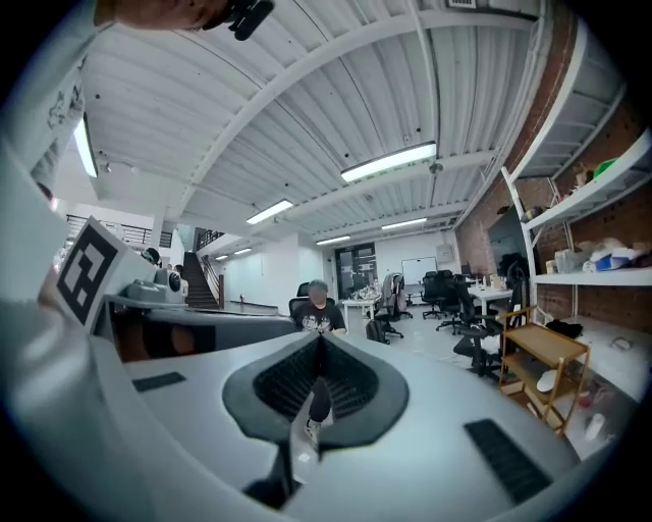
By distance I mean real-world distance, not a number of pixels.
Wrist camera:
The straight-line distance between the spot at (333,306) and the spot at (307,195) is eight feet.
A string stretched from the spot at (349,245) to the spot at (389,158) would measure eleven feet.
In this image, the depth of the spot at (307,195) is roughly ten feet.
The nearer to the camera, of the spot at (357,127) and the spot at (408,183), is the spot at (357,127).
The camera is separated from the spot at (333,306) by five feet.
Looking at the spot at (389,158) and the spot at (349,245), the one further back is the spot at (349,245).
